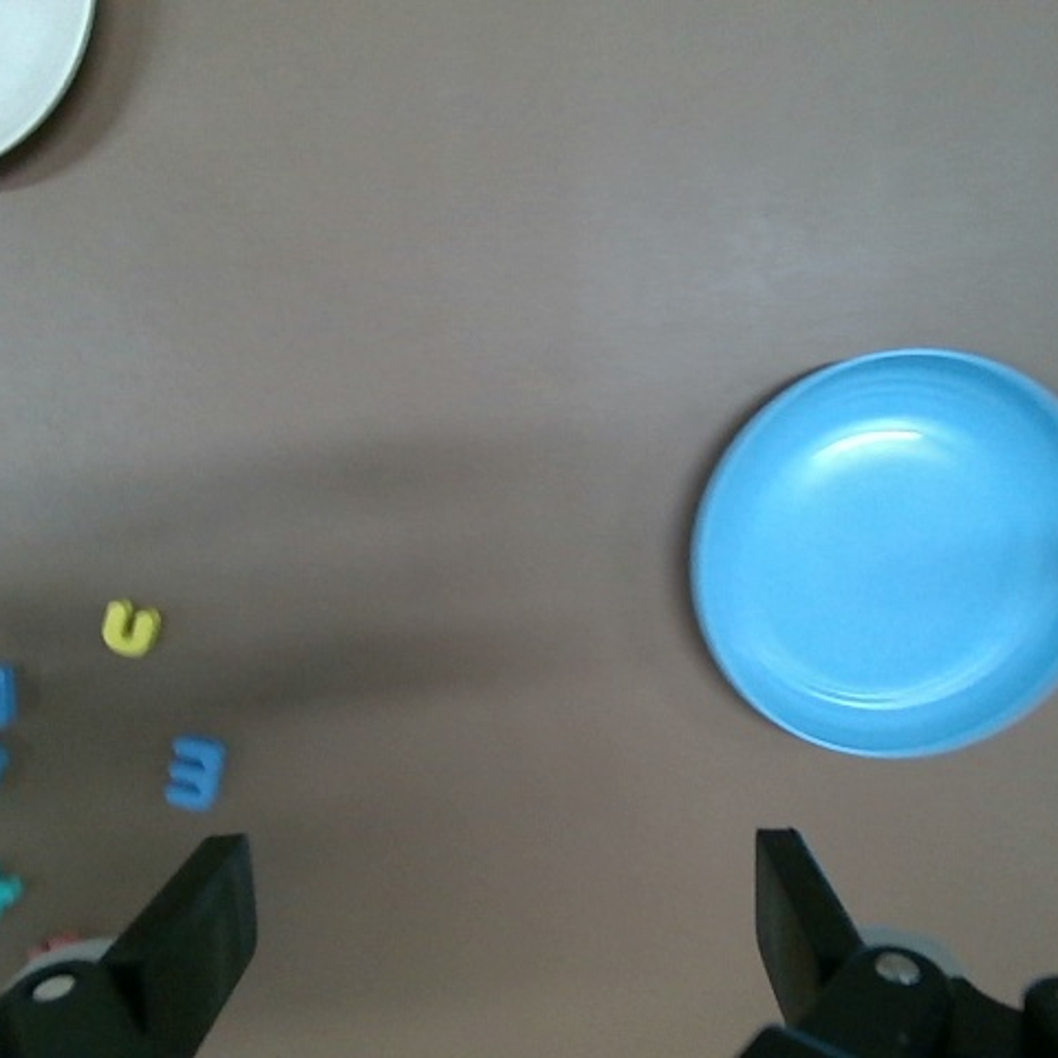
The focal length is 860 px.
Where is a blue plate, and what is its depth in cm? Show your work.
Position in the image: (907, 538)
Endpoints: (905, 351), (905, 754)
Size in pixels = 754 − 351 = 403 px
Actual size ≈ 19.6 cm
Depth = focal length × actual size ÷ size in pixels = 860 × 19.6 ÷ 403 = 41.8 cm
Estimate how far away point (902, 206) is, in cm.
39.6
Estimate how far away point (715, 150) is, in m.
0.391
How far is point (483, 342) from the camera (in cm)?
40.7
